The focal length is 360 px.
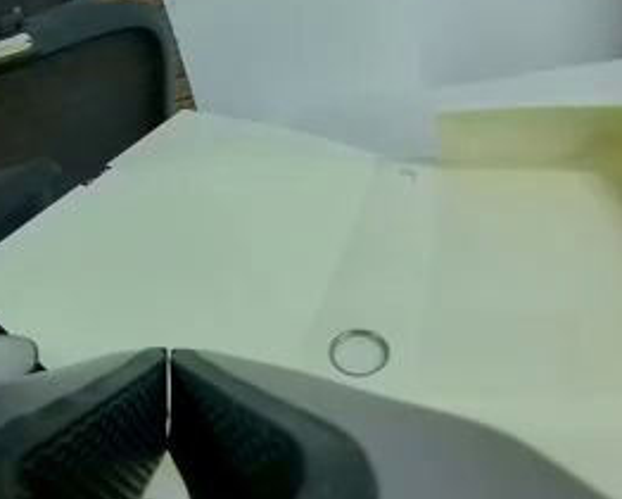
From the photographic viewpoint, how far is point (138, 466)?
0.307 feet

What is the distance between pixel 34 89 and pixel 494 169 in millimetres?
455

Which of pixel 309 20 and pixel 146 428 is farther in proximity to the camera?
pixel 309 20

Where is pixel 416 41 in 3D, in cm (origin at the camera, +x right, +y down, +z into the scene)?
(19.3, -32.4, 54.9)

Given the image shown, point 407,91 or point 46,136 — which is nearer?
point 46,136

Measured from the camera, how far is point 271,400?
3.34 inches

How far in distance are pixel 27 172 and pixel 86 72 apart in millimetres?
141

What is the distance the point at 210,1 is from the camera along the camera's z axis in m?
0.505

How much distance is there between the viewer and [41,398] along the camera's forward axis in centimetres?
6.6

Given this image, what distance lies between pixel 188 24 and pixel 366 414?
2.151ft

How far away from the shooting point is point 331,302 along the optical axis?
0.751ft

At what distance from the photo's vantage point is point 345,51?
55.9 cm

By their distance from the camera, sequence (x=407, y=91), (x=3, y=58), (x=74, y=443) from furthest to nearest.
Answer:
(x=407, y=91) → (x=3, y=58) → (x=74, y=443)

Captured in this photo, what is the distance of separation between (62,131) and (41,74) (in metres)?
0.081

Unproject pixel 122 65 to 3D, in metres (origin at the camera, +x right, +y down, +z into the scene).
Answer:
(-0.222, -0.225, 0.357)

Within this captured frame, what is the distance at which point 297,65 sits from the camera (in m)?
0.575

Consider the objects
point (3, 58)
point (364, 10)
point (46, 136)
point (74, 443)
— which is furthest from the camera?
point (364, 10)

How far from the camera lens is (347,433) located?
0.244ft

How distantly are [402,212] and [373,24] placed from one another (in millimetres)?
409

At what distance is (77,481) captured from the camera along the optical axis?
6.5cm

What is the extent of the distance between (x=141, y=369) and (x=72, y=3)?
0.407 meters

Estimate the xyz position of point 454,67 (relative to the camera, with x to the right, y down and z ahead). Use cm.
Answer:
(25.8, -28.6, 57.5)

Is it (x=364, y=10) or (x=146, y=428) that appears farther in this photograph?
(x=364, y=10)
